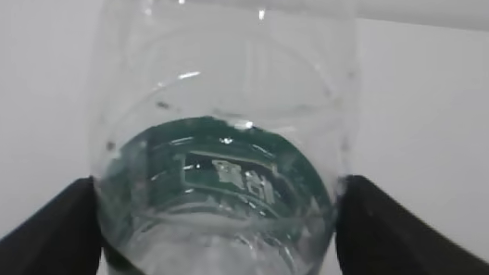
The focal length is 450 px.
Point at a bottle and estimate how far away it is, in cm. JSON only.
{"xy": [231, 5], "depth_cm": 40.1}
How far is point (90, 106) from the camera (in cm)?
27.5
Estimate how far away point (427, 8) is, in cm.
39.9
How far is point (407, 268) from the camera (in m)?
0.082
